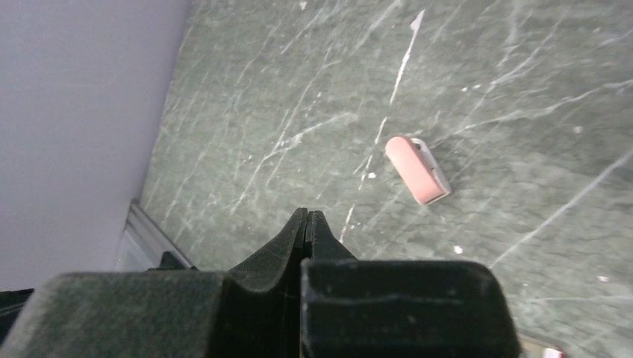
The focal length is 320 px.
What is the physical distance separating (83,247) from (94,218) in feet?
0.22

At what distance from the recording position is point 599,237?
0.23 metres

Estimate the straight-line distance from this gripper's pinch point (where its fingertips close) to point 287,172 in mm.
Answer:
280

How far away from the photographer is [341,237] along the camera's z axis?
36.3 cm

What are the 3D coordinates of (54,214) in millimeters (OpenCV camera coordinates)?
(-510, 70, 609)

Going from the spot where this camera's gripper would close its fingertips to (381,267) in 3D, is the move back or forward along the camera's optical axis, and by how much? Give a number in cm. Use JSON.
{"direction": "back", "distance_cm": 11.5}

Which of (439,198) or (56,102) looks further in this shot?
(56,102)

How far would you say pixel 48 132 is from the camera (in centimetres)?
56.1

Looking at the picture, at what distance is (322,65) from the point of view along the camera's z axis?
0.40 meters

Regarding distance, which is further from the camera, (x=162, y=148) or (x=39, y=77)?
(x=162, y=148)

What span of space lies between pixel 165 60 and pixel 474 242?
0.66 meters

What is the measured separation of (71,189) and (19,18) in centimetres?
29.5

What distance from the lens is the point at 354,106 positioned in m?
0.37

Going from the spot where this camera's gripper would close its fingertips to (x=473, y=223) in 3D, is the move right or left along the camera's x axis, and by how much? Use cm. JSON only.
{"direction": "right", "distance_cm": 13.7}

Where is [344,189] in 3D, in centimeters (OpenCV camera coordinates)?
(2.5, 1.4, 36.6)

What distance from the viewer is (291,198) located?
0.42 meters

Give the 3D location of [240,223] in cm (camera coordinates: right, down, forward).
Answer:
(-12.0, 6.7, 47.5)

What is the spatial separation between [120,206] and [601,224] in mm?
785

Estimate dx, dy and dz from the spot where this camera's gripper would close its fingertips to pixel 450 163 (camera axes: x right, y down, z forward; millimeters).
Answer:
(123, -31, 148)

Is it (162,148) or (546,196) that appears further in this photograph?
(162,148)

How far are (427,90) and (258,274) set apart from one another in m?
0.29

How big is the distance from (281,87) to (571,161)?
0.34 metres

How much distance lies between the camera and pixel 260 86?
47.6 cm

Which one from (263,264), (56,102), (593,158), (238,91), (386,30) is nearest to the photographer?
(263,264)

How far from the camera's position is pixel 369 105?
0.36 metres

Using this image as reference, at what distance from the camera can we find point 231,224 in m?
0.49

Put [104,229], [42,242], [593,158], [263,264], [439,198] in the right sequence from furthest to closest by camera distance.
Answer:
[104,229] → [42,242] → [439,198] → [593,158] → [263,264]
